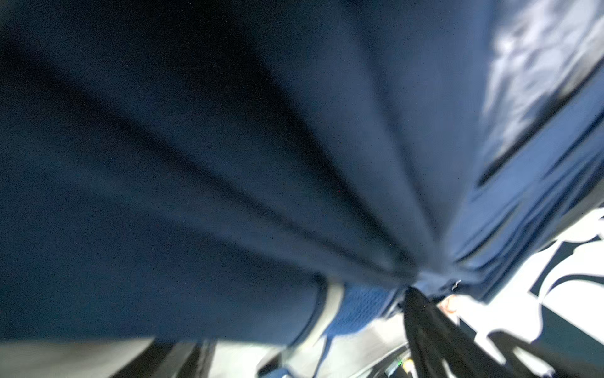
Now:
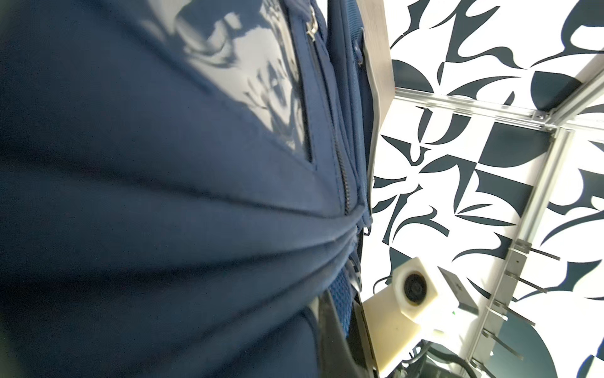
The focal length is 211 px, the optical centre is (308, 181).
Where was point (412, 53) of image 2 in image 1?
out of view
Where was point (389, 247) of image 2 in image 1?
[539, 303]
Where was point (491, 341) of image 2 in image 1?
out of view
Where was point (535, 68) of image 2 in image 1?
out of view
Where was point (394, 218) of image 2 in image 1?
[548, 270]
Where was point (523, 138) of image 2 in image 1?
out of view
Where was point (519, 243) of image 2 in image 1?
out of view
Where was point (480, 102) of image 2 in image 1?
out of view
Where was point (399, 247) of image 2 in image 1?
[554, 308]
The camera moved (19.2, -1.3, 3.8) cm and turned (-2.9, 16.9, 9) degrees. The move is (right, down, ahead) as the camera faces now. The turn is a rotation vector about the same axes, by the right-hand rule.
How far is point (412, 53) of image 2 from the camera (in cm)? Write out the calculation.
Match in image 1: out of view, so can't triangulate
Depth by eye ≈ 58.8 cm
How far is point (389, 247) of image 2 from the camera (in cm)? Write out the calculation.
Match in image 1: (539, 303)
Lens distortion: small, but non-square pixels can throw off triangulation
Depth by eye ≈ 69.7 cm
